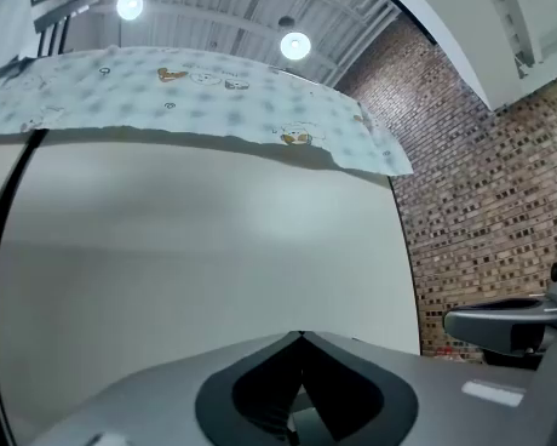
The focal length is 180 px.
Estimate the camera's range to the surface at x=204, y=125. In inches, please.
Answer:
12.4 in
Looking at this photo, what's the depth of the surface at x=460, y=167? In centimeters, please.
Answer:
143.0 cm
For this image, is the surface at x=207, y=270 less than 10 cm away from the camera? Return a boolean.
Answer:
false
